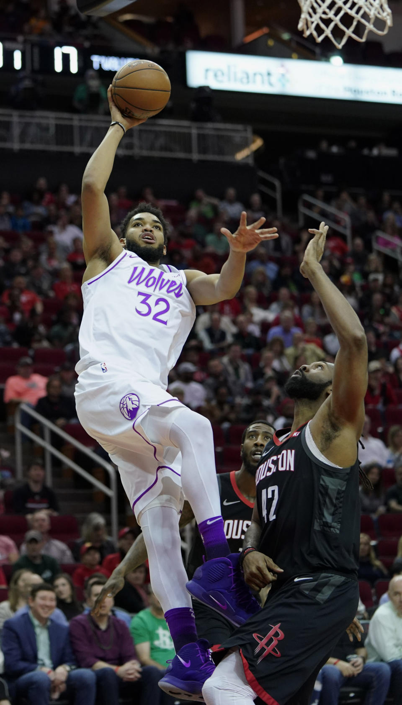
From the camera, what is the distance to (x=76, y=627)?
8062 mm

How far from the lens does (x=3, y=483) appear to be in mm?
10688

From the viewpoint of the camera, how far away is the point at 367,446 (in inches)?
496

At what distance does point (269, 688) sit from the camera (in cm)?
407

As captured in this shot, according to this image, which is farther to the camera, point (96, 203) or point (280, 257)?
point (280, 257)

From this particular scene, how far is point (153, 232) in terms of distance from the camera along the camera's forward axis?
16.5 ft

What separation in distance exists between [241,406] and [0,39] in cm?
1082

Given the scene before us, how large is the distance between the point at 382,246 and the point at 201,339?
25.0ft

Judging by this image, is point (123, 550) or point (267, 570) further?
point (123, 550)

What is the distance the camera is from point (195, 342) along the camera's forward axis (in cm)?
1386

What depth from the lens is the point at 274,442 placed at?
15.1ft

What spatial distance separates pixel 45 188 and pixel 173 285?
44.3ft

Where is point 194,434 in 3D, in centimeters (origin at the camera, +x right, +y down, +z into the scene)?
(-3, 35, 428)

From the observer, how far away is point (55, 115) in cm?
1906

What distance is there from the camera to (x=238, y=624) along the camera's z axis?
4297 mm

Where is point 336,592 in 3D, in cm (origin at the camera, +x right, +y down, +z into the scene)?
(55, 98, 414)

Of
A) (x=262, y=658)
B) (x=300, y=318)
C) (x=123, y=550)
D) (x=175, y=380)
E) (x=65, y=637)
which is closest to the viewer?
(x=262, y=658)

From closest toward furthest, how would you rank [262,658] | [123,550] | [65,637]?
1. [262,658]
2. [65,637]
3. [123,550]

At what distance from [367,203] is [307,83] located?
3.12m

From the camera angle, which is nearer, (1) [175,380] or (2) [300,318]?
(1) [175,380]

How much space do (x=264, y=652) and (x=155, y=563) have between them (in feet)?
2.15

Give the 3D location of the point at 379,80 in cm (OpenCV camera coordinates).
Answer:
(421, -643, 2392)

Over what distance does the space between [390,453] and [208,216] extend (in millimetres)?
7414
